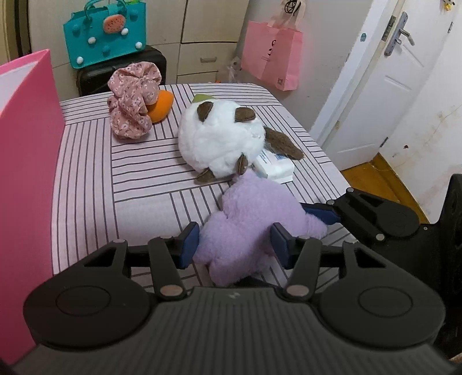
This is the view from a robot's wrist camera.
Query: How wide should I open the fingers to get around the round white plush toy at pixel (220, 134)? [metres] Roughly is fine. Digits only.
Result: 0.08
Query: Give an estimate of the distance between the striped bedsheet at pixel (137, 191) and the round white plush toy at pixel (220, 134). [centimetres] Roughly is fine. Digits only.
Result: 10
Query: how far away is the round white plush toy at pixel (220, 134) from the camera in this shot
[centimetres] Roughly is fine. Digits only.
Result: 18
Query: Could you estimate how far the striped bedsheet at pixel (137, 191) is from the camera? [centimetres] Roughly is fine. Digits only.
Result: 19
